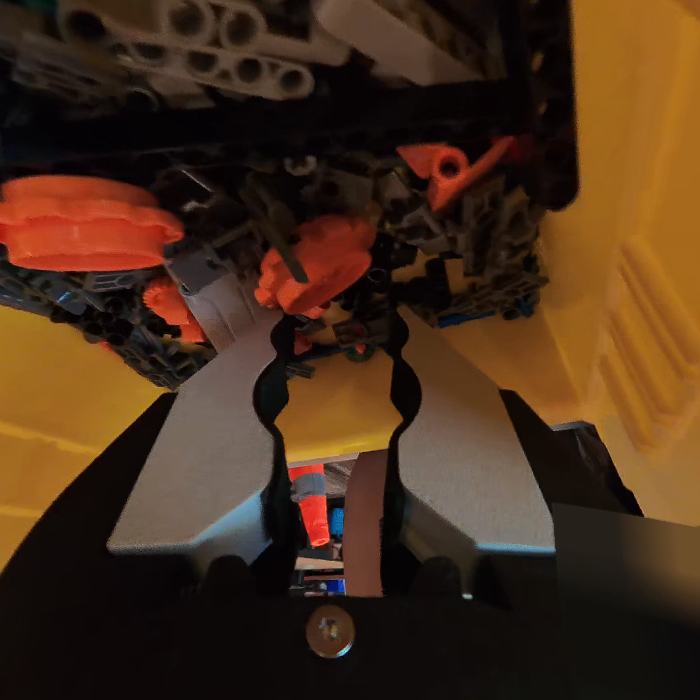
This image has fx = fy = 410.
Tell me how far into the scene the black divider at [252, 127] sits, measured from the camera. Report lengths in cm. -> 7.8 cm from the camera.
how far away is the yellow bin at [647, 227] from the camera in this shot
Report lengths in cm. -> I'd estimate 6.5 cm.
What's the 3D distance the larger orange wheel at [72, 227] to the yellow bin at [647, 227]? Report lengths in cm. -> About 10.4 cm, straight-line.
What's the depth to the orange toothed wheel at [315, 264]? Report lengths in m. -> I'd say 0.106 m.
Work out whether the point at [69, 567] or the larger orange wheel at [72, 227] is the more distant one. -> My answer is the larger orange wheel at [72, 227].
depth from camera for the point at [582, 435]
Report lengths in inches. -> Approximately 7.0 in.
